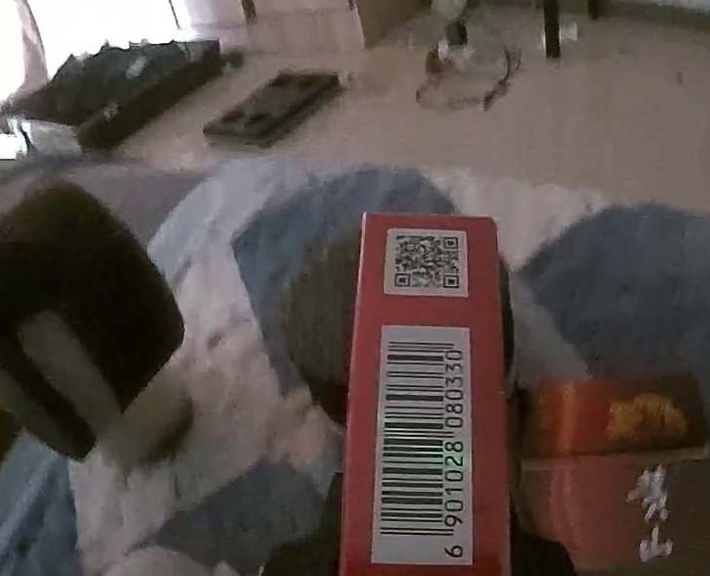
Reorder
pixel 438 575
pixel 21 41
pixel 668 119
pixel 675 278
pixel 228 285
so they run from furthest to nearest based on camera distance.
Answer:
pixel 21 41, pixel 668 119, pixel 228 285, pixel 675 278, pixel 438 575

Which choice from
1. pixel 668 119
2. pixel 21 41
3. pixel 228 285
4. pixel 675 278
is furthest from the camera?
pixel 21 41

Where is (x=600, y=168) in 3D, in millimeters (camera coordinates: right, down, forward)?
(421, -213, 981)

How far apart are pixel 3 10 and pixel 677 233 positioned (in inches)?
80.27

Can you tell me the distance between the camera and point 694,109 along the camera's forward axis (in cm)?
105.4

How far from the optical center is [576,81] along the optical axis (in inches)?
47.50

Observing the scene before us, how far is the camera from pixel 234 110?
1.367 metres

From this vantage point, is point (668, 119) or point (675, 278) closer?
point (675, 278)

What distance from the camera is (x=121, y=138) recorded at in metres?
1.491

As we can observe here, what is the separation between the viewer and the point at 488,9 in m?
1.594

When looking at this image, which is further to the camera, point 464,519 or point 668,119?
point 668,119

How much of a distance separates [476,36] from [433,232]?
1534mm

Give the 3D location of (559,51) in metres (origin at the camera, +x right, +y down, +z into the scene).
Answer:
(0.474, -0.571, 1.314)

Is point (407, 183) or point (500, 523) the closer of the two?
point (500, 523)

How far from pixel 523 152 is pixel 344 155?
1.128ft

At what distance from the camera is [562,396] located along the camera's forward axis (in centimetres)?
16.3

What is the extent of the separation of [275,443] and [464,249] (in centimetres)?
13.0

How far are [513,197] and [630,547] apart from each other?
0.571 ft

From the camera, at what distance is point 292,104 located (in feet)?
4.312

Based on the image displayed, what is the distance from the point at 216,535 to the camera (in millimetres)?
191

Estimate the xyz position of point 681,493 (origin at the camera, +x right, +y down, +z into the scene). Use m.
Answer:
(0.081, 0.051, 0.131)

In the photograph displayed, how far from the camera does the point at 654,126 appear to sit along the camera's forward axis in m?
1.035

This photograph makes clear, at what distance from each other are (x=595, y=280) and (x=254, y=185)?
0.193 metres
